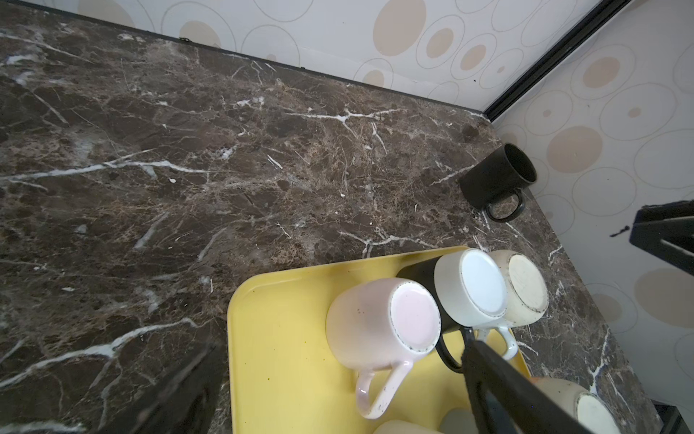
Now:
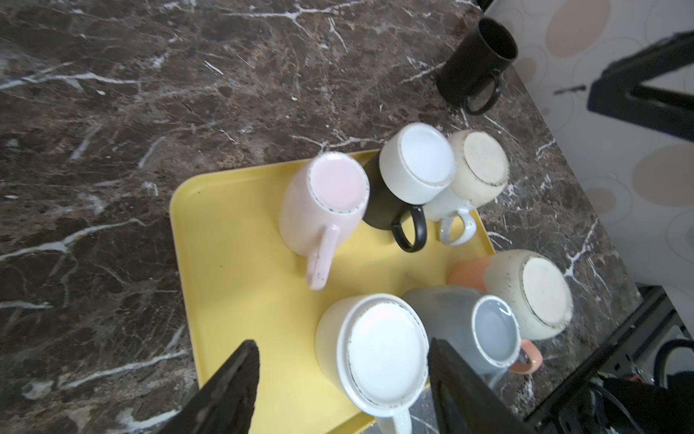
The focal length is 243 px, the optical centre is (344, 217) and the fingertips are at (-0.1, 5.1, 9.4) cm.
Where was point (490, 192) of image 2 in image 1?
[534, 317]
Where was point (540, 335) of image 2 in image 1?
out of view
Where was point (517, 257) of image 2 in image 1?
[567, 393]
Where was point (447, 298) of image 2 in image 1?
out of view
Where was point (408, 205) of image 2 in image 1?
[459, 325]
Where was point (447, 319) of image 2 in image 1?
out of view
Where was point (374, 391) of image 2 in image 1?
out of view
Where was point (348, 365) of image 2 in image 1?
out of view
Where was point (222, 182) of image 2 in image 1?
[277, 282]
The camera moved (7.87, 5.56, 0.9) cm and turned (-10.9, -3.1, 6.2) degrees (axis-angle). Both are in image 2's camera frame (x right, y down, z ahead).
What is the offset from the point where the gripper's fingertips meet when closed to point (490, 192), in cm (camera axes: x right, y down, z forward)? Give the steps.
Same point in image 1: (534, 317)
Lens distortion: small
Corrected for the turn = (534, 317) rotated by (10.9, 3.1, -6.2) degrees = (553, 248)
Shift in x = 553 - 490 = 63 px
Pixels from centre = 553 - 344 = 209 px
Depth = (focal length · move right - pixels from centre · move ahead) / shift = (243 · 7.87 - 209 · 0.9) / 63 = (1912.41 - 188.1) / 63 = 1724.31 / 63 = 27.4 cm
Right of the camera = (x - centre x) · depth / focal length = (490 - 344) · 27.4 / 243 = 16.5 cm
Down from the camera = (y - centre y) · depth / focal length = (192 - 217) · 27.4 / 243 = -2.8 cm
Offset = (right, down, depth) - fingertips = (16.5, -2.8, 27.4) - (-0.1, 5.1, 9.4) = (16.6, -7.9, 18.0) cm
Would the fingertips close on that exact spot? no
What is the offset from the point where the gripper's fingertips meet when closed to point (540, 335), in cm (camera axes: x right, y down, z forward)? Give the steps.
Same point in image 1: out of view, so can't triangulate
Depth by eye ≈ 23.9 cm
Right of the camera ≈ 19.4 cm
Down from the camera ≈ 10.9 cm
Offset = (right, down, depth) - fingertips = (19.4, 10.9, 23.9) - (-0.1, 5.1, 9.4) = (19.5, 5.8, 14.5) cm
Would the fingertips close on that exact spot? no
